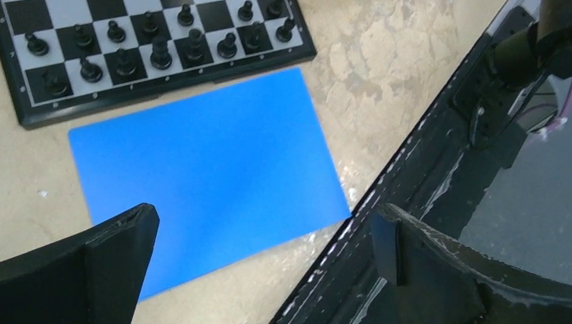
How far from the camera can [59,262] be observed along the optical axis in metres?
0.085

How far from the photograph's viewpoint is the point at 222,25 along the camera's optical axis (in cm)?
35.6

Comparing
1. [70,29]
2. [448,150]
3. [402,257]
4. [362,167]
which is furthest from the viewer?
[448,150]

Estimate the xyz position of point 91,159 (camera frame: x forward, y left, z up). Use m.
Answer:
(0.318, 0.170, 0.002)

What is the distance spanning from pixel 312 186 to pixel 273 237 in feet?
0.204

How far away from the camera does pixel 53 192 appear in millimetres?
309

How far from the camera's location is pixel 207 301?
330 millimetres

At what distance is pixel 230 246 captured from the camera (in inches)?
13.17

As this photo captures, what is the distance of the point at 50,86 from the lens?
0.963ft

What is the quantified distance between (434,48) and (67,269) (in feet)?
1.516

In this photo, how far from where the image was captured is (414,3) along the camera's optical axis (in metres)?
0.449

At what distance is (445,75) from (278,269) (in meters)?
0.308

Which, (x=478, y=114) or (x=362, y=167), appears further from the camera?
(x=478, y=114)

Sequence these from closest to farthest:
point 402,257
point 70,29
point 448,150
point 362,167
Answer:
point 402,257
point 70,29
point 362,167
point 448,150

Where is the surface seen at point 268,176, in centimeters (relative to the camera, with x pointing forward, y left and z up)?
(35.0, 1.7, -1.4)

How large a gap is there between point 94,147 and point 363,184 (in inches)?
10.38

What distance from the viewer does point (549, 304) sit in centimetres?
5.5

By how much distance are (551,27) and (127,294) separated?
0.424 metres

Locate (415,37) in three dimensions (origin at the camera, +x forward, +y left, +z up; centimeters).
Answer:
(44.1, -16.0, 15.3)

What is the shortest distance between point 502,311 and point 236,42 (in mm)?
337

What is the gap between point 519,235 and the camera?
426 millimetres

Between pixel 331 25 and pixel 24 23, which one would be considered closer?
pixel 24 23
